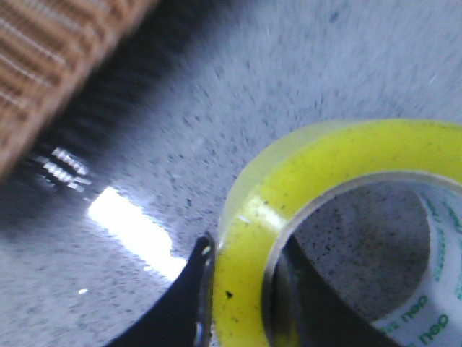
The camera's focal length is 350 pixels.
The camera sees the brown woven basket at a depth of 22.5 cm.
